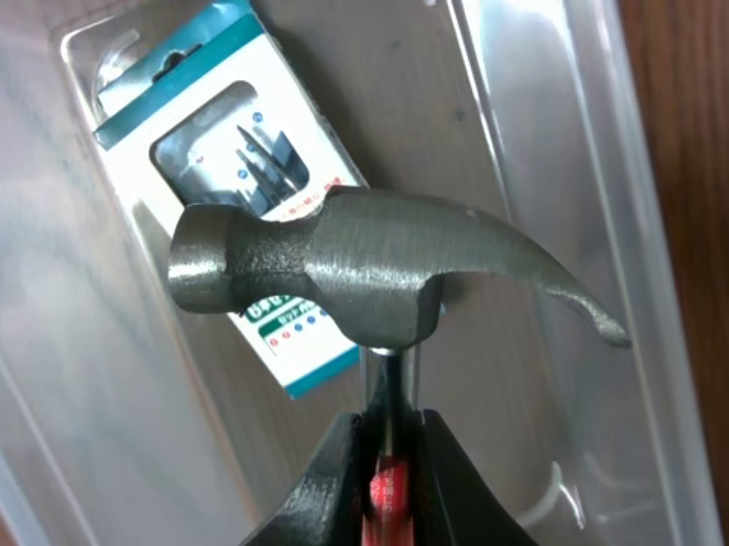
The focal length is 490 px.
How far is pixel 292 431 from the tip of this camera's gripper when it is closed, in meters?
0.157

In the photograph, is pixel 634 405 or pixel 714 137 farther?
pixel 634 405

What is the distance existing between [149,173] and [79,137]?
5.3cm

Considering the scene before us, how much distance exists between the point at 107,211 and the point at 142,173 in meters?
0.045

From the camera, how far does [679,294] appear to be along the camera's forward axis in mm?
220

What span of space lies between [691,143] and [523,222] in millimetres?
78

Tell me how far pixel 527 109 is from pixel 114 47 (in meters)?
0.175

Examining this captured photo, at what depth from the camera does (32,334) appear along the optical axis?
235 mm

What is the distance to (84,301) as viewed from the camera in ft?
0.755

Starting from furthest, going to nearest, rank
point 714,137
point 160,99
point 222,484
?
point 222,484 → point 714,137 → point 160,99

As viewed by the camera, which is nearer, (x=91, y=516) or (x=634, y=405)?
(x=634, y=405)

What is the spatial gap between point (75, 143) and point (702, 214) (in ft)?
0.906

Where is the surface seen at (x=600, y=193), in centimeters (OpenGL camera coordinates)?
(10.3, 3.5, -21.2)

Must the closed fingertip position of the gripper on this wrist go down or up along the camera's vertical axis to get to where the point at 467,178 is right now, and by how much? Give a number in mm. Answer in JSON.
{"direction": "up", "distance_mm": 76}

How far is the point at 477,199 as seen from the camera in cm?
21.4

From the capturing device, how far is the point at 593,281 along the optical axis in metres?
0.220

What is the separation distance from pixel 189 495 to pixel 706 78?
30.7cm

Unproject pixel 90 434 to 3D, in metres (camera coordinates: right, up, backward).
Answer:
(-0.135, -0.080, -0.245)

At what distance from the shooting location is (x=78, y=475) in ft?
0.823

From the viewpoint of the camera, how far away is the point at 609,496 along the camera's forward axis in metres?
0.244

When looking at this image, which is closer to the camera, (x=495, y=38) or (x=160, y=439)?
(x=495, y=38)

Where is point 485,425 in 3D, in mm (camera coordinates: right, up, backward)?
(59, -74, -238)

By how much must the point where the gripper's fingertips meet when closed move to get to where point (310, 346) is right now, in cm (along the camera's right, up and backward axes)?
(-2.4, 0.4, -10.8)

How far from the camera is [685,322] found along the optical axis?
223 mm

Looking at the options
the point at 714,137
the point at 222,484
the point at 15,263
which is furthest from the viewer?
the point at 222,484

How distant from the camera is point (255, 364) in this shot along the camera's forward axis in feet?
0.769

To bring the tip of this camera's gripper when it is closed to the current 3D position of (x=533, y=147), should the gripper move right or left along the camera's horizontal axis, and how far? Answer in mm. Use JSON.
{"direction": "right", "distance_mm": 70}
